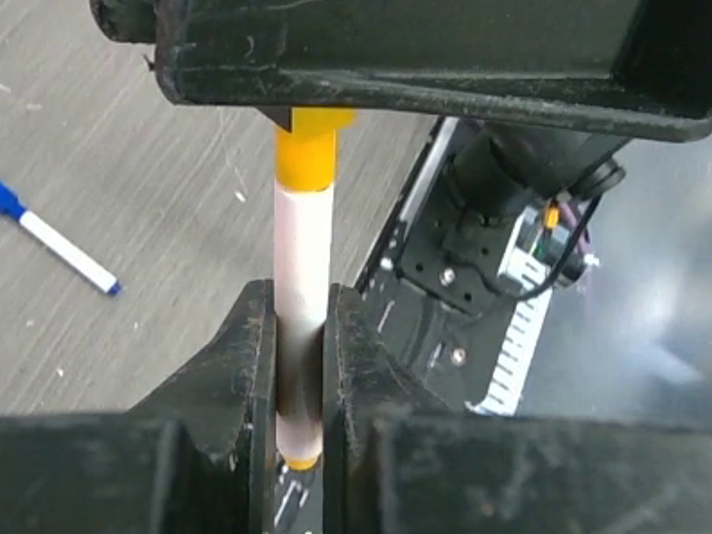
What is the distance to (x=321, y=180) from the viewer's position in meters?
0.109

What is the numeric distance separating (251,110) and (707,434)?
0.479m

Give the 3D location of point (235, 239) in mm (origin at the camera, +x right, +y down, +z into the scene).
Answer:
(-79, -18, 455)

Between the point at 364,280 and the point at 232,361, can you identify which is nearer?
the point at 232,361

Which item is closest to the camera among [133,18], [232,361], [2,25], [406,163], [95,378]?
[133,18]

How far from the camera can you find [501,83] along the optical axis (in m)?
0.087

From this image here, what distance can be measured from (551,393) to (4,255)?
370 millimetres

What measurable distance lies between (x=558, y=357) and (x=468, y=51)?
465mm

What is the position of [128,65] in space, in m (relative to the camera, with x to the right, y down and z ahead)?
(-0.157, -0.139, 0.465)

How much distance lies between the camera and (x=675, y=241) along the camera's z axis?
0.603 m

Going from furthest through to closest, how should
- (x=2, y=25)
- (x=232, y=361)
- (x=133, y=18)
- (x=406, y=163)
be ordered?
(x=406, y=163) → (x=2, y=25) → (x=232, y=361) → (x=133, y=18)

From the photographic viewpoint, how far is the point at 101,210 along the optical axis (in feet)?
1.398

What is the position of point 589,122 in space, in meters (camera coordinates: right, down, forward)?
(0.030, -0.019, 0.092)

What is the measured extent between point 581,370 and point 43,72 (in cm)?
42.6

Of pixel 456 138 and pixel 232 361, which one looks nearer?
pixel 232 361

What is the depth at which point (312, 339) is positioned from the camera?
12.4 centimetres

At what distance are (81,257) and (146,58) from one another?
14.7 centimetres

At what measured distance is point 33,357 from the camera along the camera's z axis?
385 millimetres

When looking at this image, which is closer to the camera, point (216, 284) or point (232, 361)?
point (232, 361)

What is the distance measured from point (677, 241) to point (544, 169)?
0.247 meters

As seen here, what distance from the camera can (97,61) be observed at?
457 millimetres

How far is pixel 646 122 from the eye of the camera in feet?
0.314

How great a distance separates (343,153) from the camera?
20.08 inches
